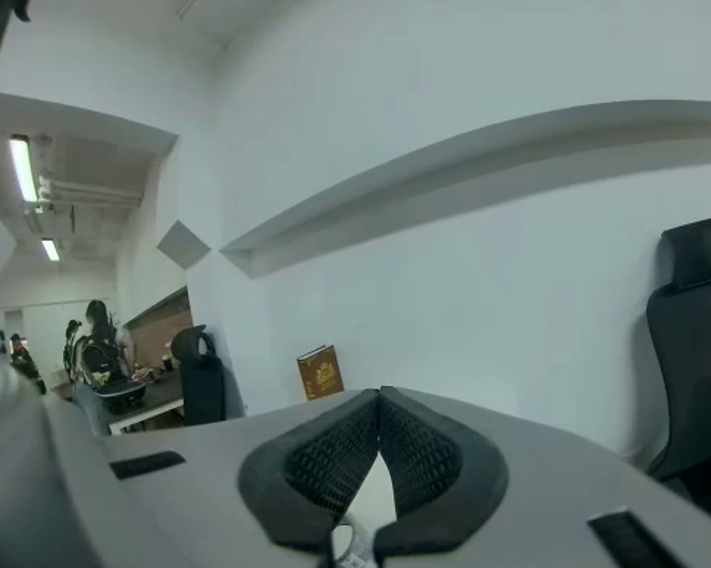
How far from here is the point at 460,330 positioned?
1.946 feet

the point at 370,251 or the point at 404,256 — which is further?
the point at 370,251

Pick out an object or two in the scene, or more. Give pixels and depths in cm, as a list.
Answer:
- brown book (322, 372): 75.0 cm

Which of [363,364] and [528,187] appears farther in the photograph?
[363,364]

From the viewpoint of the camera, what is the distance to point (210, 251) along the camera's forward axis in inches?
36.40

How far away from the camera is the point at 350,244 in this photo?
2.504 feet

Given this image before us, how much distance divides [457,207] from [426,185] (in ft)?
0.388

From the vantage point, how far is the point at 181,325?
5.562 feet

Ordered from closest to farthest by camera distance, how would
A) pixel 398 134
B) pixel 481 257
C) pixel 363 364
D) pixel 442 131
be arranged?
pixel 442 131, pixel 398 134, pixel 481 257, pixel 363 364

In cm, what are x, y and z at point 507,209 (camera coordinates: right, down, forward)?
(41.0, -20.6, 50.2)

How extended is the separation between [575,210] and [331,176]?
0.687 m

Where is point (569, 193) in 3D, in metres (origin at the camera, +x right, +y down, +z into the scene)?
(0.564, -0.246, 0.406)

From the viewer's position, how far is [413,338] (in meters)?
0.670

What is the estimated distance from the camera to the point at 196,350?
79.8 cm

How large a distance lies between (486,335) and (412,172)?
522 mm

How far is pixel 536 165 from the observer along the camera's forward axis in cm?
44.4

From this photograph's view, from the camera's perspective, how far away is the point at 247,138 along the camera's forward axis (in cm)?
80.7

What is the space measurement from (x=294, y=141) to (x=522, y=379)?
1.034 m
